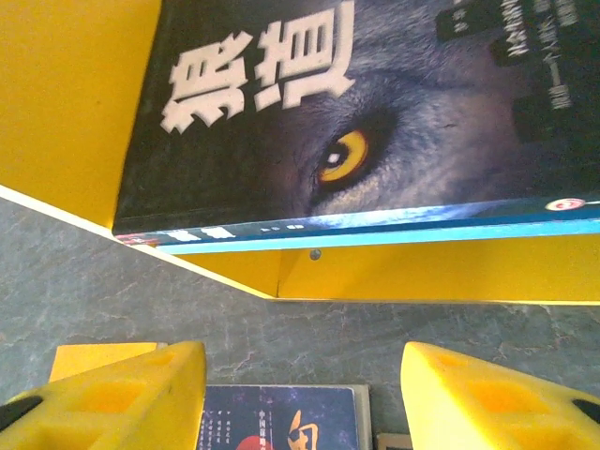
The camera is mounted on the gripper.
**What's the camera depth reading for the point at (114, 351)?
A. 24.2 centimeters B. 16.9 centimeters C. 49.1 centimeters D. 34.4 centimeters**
D.

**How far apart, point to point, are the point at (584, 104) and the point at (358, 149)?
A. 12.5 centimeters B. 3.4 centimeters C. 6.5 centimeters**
C.

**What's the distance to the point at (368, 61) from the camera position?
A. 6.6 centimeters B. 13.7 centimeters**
B.

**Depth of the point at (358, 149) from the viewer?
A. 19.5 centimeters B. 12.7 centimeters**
B.

